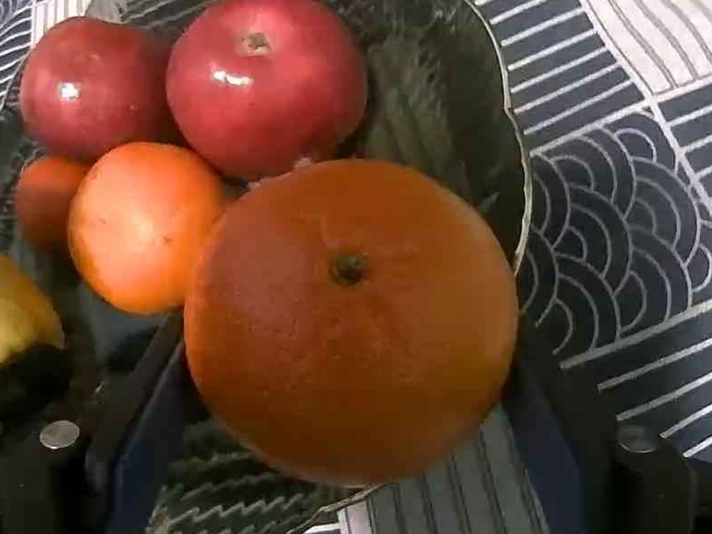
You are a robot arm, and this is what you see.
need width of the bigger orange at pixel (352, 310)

2.3 inches

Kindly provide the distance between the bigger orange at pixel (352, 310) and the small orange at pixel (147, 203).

4.4 inches

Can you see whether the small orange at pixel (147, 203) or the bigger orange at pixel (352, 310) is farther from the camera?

the small orange

